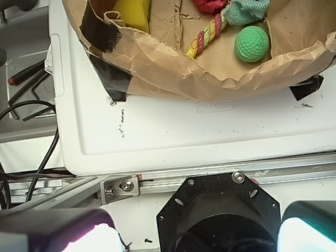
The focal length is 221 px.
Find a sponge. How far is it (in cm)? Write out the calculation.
Pixel: (135, 5)
Endpoints: (114, 5), (150, 8)
Size in pixels = √((150 - 114)² + (8 - 5)²) = 36 px
Actual size ≈ 4.2 cm
Depth = focal length × actual size / size in pixels = 221 × 4.2 / 36 = 25.8 cm
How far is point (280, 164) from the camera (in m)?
0.279
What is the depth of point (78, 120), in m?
0.285
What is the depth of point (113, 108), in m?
0.284
